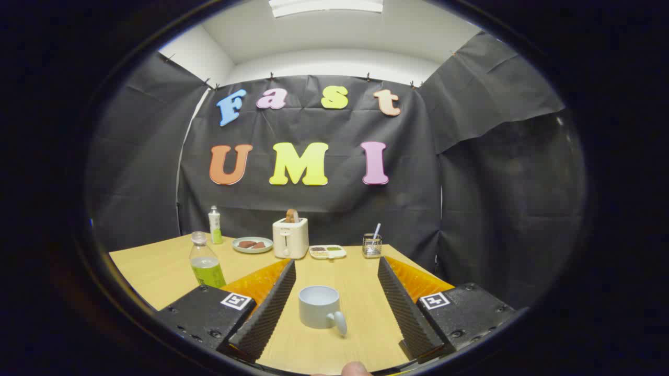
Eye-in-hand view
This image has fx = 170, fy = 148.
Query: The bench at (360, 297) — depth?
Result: ~0.327 m.
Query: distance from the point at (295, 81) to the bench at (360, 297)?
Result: ~1.507 m.
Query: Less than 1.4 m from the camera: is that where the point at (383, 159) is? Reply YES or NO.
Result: YES.
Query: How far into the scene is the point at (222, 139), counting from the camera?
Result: ~0.911 m.
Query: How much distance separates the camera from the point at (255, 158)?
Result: ~0.948 m.
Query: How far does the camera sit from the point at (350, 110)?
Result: ~1.029 m.
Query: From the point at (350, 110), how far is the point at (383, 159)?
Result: ~0.448 m.
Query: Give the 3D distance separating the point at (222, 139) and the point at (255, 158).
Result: ~0.343 m.
